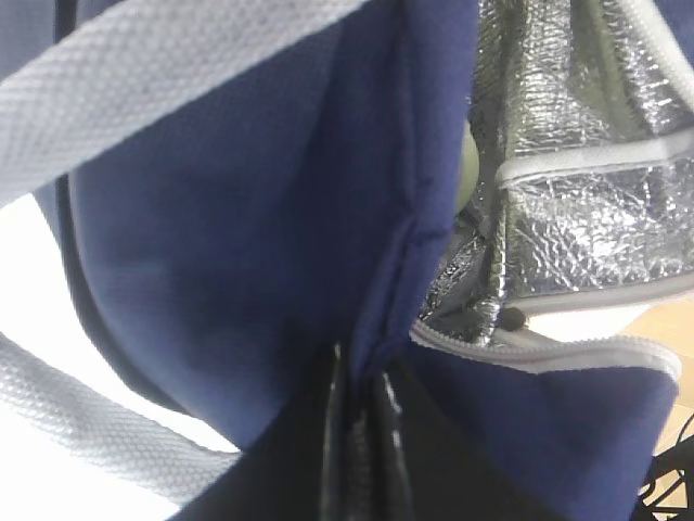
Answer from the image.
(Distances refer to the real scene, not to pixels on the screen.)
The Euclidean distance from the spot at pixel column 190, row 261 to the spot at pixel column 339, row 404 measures 0.06 meters.
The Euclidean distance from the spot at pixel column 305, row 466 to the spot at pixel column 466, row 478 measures 0.02 meters.
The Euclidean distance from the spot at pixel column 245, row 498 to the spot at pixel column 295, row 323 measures 0.07 meters.
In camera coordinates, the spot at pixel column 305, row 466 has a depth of 0.07 meters.
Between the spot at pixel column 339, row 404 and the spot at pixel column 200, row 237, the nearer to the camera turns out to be the spot at pixel column 339, row 404.
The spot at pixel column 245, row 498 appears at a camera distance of 0.06 meters.
